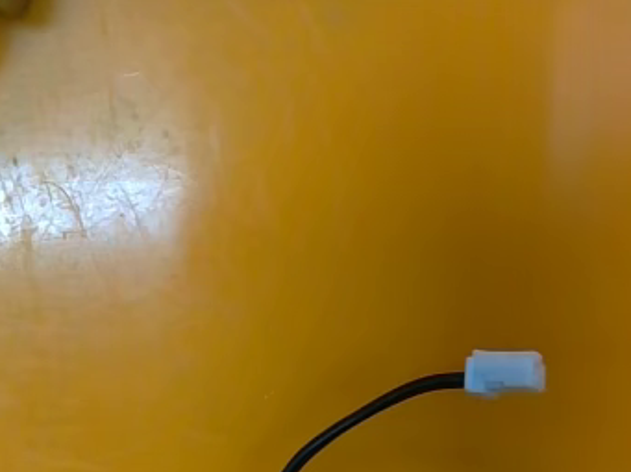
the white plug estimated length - 1.2 cm
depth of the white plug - 11.0 cm
